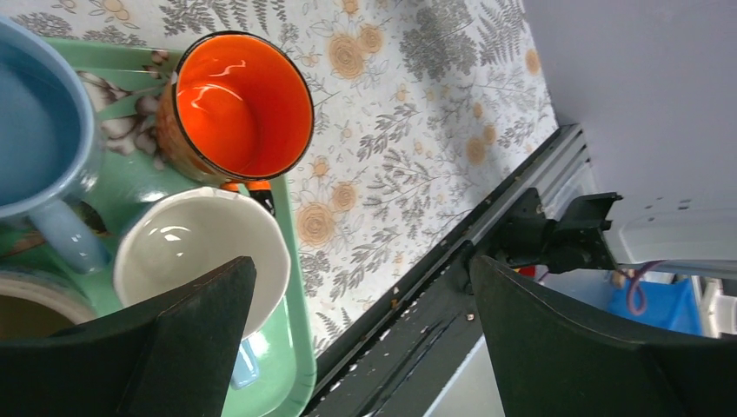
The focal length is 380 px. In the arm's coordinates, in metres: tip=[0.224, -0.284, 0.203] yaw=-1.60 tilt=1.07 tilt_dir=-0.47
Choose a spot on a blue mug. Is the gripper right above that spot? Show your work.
Blue mug: at (52, 149)
Where the gripper would land: (283, 251)
Gap right in the image ≈ -0.105 m
Gap up in the image ≈ 0.061 m
Image right, in the arm's axes = (cos(yaw), sin(yaw)) = (cos(-1.60), sin(-1.60)) = (-0.029, -1.000)
Image up, in the arm's axes = (-sin(yaw), cos(yaw)) = (1.000, -0.029)
Move = gap right × image right + gap up × image up = -0.105 × (-0.029, -1.000) + 0.061 × (1.000, -0.029) = (0.064, 0.103) m
Target = tip + move = (0.224, -0.284) + (0.064, 0.103) = (0.288, -0.181) m
Length of the move = √(0.064² + 0.103²) = 0.121 m
Lined up (within 0.02 m)? 0.121 ≥ 0.02, so no
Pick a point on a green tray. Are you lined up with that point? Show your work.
Green tray: at (123, 73)
Where the gripper would land: (283, 251)
Gap right in the image ≈ -0.070 m
Gap up in the image ≈ 0.120 m
Image right, in the arm's axes = (cos(yaw), sin(yaw)) = (cos(-1.60), sin(-1.60)) = (-0.029, -1.000)
Image up, in the arm's axes = (-sin(yaw), cos(yaw)) = (1.000, -0.029)
Move = gap right × image right + gap up × image up = -0.070 × (-0.029, -1.000) + 0.120 × (1.000, -0.029) = (0.122, 0.067) m
Target = tip + move = (0.224, -0.284) + (0.122, 0.067) = (0.346, -0.217) m
Length of the move = √(0.122² + 0.067²) = 0.139 m
Lined up (within 0.02 m)? 0.139 ≥ 0.02, so no
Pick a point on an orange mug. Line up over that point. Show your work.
Orange mug: at (234, 115)
Where the gripper would land: (283, 251)
Gap right in the image ≈ 0.005 m, after correcting for the viewing angle (in raw pixels, the point is left of the landing spot)
Gap up in the image ≈ 0.103 m
Image right, in the arm's axes = (cos(yaw), sin(yaw)) = (cos(-1.60), sin(-1.60)) = (-0.029, -1.000)
Image up, in the arm's axes = (-sin(yaw), cos(yaw)) = (1.000, -0.029)
Move = gap right × image right + gap up × image up = 0.005 × (-0.029, -1.000) + 0.103 × (1.000, -0.029) = (0.103, -0.008) m
Target = tip + move = (0.224, -0.284) + (0.103, -0.008) = (0.327, -0.292) m
Length of the move = √(0.103² + (-0.008)²) = 0.103 m
Lined up before the move (within 0.02 m)? 0.103 ≥ 0.02, so no
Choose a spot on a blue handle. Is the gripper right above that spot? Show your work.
Blue handle: at (65, 230)
Where the gripper would land: (283, 251)
Gap right in the image ≈ -0.096 m
Gap up in the image ≈ 0.011 m
Image right, in the arm's axes = (cos(yaw), sin(yaw)) = (cos(-1.60), sin(-1.60)) = (-0.029, -1.000)
Image up, in the arm's axes = (-sin(yaw), cos(yaw)) = (1.000, -0.029)
Move = gap right × image right + gap up × image up = -0.096 × (-0.029, -1.000) + 0.011 × (1.000, -0.029) = (0.014, 0.096) m
Target = tip + move = (0.224, -0.284) + (0.014, 0.096) = (0.238, -0.188) m
Length of the move = √(0.014² + 0.096²) = 0.097 m
Lined up (within 0.02 m)? 0.097 ≥ 0.02, so no
